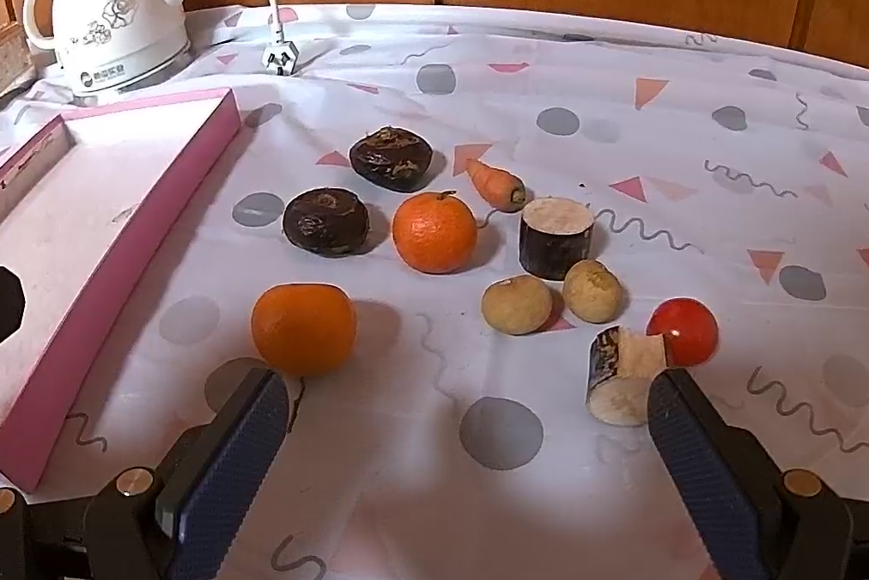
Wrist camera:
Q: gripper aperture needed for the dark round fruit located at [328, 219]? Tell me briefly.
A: Looks like 0.042 meters.
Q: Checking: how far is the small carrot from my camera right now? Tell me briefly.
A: Its depth is about 0.286 meters.
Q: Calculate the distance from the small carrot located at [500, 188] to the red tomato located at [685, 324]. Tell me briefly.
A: The distance is about 0.127 meters.
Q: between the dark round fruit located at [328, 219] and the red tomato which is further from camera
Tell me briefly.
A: The dark round fruit is more distant.
